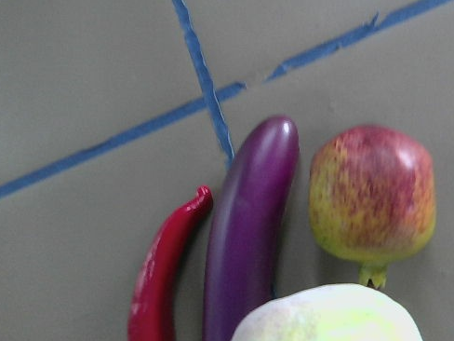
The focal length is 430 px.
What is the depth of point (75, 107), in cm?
34.8
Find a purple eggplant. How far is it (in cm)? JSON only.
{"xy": [248, 211], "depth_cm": 25.9}
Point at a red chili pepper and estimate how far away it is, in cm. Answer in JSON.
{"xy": [152, 334], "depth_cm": 27.6}
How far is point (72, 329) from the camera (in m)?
0.314
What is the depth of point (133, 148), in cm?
33.0
